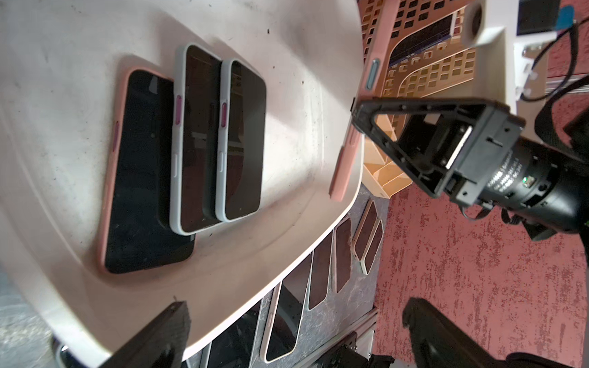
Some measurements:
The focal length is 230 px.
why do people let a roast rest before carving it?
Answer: resting helps the meat hold on to its juices when it's cut.
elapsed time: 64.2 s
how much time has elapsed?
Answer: 64.2 seconds have elapsed.
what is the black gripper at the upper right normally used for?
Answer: it's normally used for grabbing and holding things.
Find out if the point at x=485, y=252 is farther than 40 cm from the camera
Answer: Yes
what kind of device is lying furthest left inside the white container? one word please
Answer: phone
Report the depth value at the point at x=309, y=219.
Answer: 30.7 cm
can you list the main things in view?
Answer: phones, a white container, an orange basket, robot grippers
